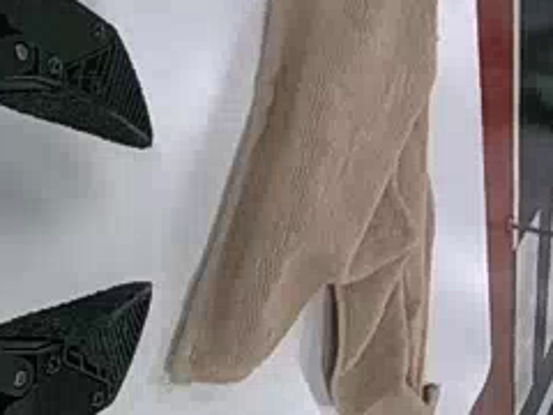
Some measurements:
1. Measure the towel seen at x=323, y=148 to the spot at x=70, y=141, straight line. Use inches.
around 5.2 inches
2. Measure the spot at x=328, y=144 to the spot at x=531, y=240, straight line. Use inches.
around 162.3 inches
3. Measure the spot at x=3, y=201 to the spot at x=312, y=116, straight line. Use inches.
around 6.3 inches
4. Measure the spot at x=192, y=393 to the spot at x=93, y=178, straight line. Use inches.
around 5.6 inches
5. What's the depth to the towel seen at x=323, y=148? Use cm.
around 29.0 centimetres
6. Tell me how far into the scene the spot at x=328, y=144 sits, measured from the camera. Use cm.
around 29.2 centimetres
